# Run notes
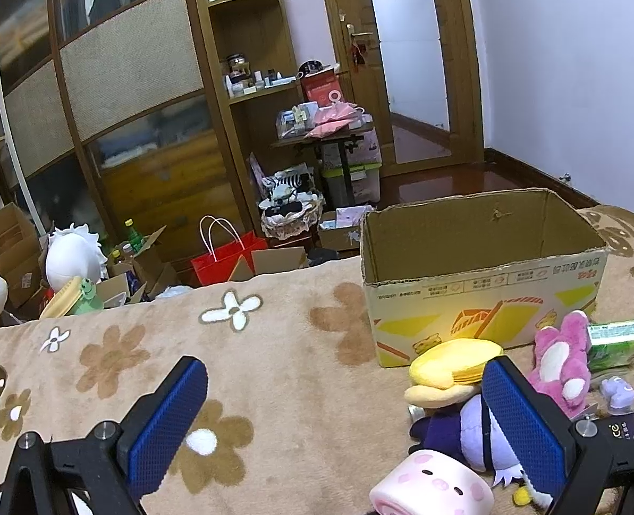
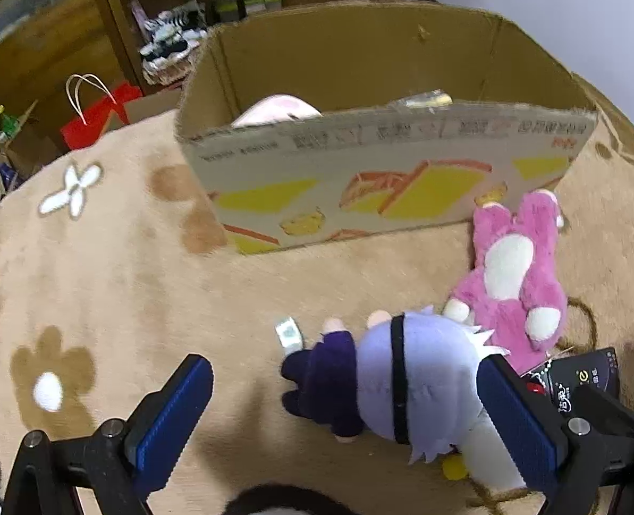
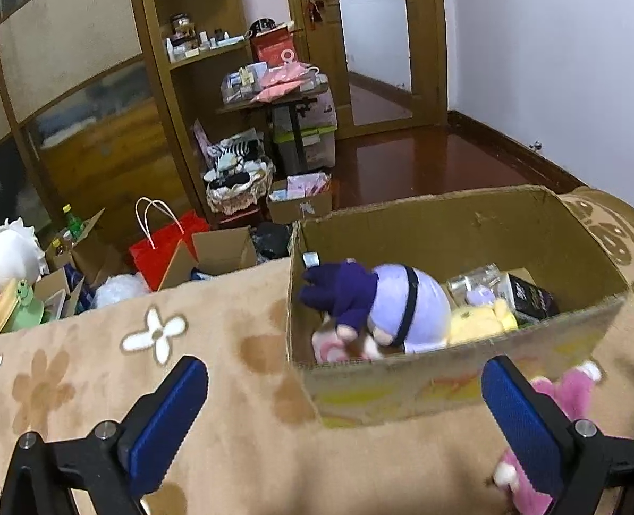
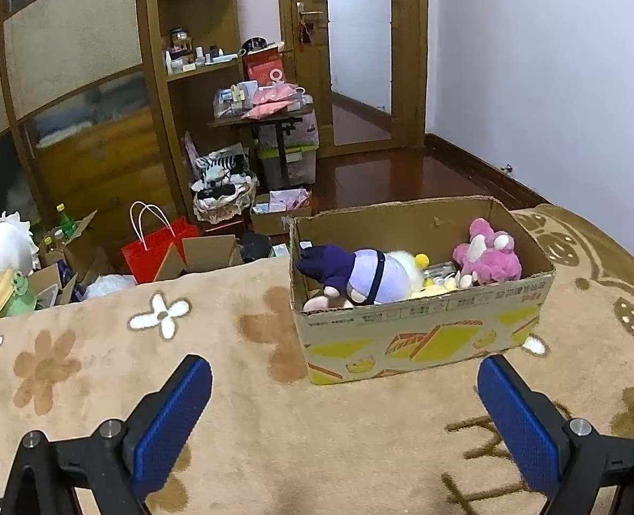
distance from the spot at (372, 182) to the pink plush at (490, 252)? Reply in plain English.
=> I get 59.2 inches.
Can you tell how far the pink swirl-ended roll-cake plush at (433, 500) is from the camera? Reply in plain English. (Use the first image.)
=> Its depth is about 5.9 inches.
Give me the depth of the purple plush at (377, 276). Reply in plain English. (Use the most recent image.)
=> 10.8 inches or so.
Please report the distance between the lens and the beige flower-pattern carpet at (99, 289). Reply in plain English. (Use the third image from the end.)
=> Its depth is about 8.6 inches.
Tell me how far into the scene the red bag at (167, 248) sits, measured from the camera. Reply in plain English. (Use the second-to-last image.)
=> It's about 30.8 inches away.
